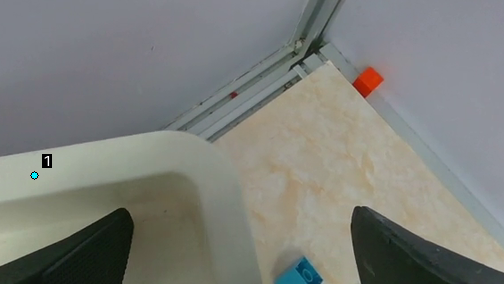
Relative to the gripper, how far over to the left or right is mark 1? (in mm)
left 65
